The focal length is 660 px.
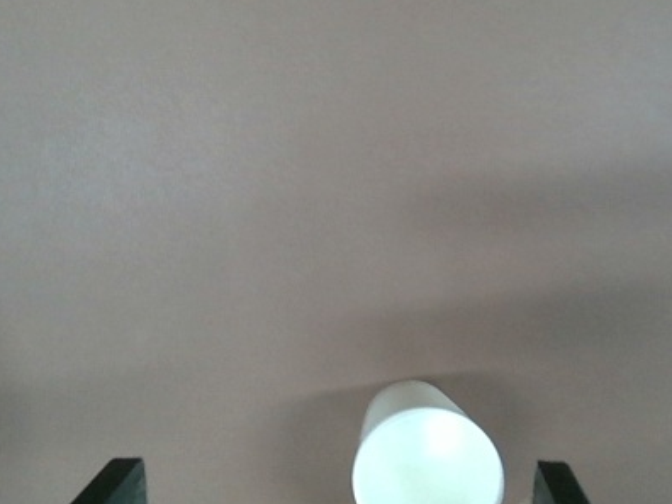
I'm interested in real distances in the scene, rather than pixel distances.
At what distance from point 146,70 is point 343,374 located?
218mm

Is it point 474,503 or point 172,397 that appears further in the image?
point 172,397

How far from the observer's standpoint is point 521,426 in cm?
41.7

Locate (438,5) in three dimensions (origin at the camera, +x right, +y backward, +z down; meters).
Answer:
(0.062, -0.389, -0.148)

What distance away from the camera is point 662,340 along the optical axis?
1.349 feet

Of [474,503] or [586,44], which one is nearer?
[474,503]

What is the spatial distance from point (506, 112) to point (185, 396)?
26.4 centimetres

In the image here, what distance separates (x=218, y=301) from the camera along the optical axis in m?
0.408

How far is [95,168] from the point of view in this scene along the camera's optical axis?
399mm

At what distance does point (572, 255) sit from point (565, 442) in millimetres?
122

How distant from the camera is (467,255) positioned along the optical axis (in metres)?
0.405

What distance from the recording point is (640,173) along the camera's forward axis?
0.400 meters

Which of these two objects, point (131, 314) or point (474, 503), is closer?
point (474, 503)

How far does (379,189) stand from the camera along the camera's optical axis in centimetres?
40.1

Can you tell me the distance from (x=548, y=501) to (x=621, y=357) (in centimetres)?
31.5

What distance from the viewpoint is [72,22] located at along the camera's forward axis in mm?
390

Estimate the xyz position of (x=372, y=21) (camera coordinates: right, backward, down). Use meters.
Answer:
(0.022, -0.390, -0.138)

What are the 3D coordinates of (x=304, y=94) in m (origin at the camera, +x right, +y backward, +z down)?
(-0.018, -0.394, -0.094)

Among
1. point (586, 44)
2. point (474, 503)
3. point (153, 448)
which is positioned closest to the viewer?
point (474, 503)

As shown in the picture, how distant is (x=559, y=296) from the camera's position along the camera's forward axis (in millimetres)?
408

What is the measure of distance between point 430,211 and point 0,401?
287 mm

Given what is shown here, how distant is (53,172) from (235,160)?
10.7 centimetres

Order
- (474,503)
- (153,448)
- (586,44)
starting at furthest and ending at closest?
(153,448) > (586,44) > (474,503)
